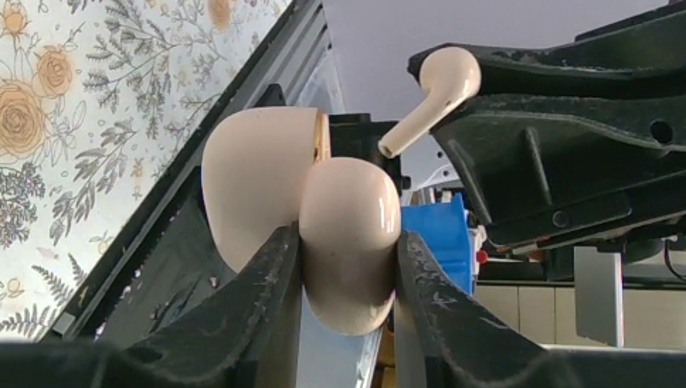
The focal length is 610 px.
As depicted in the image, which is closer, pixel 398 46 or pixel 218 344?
pixel 218 344

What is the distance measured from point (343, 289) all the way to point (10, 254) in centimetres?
26.8

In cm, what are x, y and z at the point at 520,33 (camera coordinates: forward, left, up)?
(78.8, -23.5, 21.3)

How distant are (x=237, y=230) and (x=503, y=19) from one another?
0.72 meters

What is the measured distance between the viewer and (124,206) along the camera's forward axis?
0.42 m

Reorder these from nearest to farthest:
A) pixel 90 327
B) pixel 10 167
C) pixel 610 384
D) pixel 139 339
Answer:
pixel 610 384 → pixel 10 167 → pixel 90 327 → pixel 139 339

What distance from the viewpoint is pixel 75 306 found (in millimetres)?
380

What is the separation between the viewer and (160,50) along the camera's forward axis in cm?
46.2

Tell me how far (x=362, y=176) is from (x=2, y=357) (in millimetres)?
96

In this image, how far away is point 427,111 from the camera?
0.492 feet

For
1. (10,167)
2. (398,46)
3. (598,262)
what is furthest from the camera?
(598,262)

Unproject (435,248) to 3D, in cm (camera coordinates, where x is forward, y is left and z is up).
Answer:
(95.9, -14.6, -8.4)

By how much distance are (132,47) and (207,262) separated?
190 mm

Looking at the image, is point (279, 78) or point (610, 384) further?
point (279, 78)

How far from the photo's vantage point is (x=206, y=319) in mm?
90

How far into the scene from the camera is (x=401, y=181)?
53.7 centimetres

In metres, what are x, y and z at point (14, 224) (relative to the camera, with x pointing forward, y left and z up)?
(0.334, 0.178, -0.016)

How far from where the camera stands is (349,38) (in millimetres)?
846

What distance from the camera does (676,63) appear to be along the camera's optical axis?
19.2cm

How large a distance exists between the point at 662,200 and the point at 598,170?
0.096ft

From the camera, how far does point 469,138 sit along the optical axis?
0.577ft

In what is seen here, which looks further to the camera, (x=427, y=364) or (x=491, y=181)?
(x=491, y=181)

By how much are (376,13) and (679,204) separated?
2.149 feet
